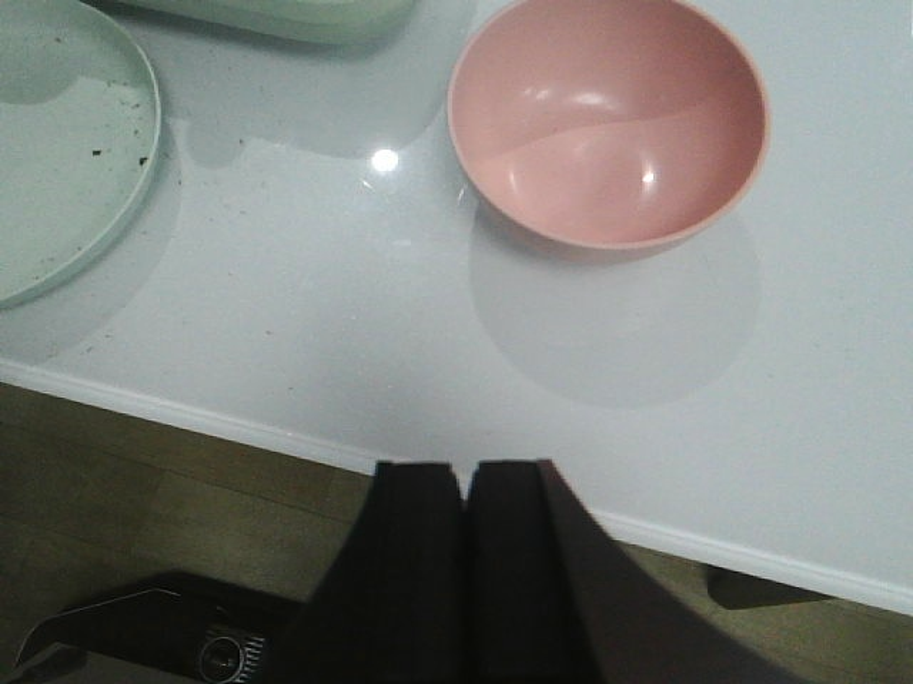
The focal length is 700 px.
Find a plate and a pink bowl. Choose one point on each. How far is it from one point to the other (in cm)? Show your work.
Plate: at (80, 106), depth ≈ 36.2 cm
Pink bowl: at (609, 117), depth ≈ 34.9 cm
Difference across the image ≈ 26.8 cm
Depth difference = 36.2 − 34.9 = 1.3 cm
Total distance = √(difference across the image² + depth difference²) = √(26.8² + 1.3²) = 26.8 cm
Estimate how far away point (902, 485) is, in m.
0.301
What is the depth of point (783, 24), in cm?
38.7
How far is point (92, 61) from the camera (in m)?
0.371
